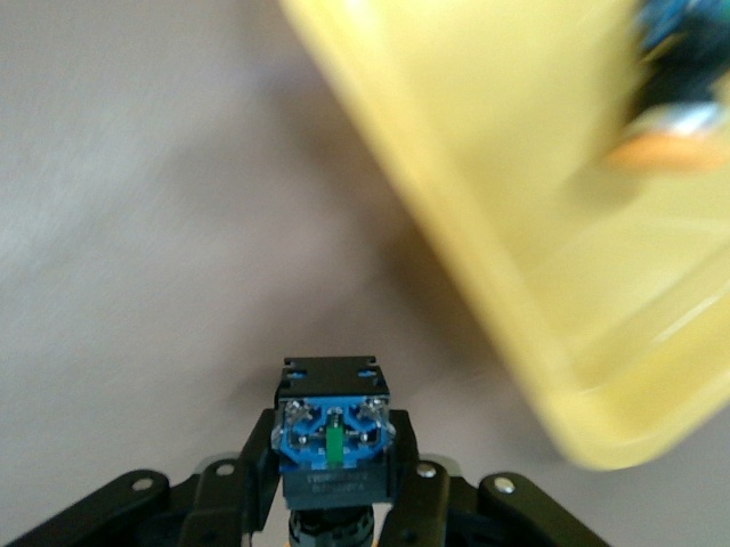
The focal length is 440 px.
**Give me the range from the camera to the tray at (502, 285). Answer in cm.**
18.1 centimeters

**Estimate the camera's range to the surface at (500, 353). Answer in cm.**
20.1 centimeters

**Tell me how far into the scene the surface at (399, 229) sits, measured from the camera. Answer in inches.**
7.0 inches

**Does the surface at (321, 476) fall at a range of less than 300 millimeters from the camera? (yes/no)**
Yes

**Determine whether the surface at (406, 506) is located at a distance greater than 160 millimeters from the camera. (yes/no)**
No

